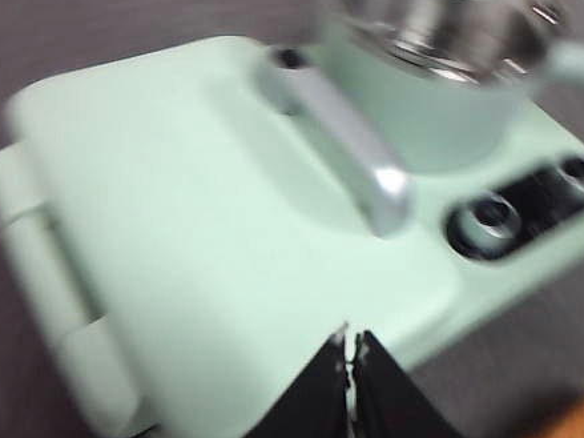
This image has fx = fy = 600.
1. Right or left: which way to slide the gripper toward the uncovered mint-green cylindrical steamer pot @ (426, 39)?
right
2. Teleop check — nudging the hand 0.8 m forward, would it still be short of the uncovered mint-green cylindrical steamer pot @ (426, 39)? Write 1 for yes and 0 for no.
0
